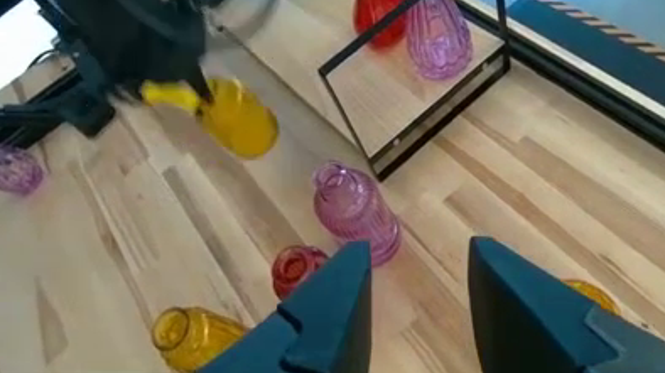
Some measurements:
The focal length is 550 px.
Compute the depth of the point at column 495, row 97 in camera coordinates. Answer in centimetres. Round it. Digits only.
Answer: 60
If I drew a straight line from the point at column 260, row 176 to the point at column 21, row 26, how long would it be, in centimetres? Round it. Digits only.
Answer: 68
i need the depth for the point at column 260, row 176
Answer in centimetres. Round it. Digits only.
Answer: 66
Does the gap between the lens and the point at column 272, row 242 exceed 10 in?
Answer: Yes
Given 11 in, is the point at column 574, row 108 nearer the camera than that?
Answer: No
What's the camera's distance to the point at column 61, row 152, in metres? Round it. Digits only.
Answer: 0.81
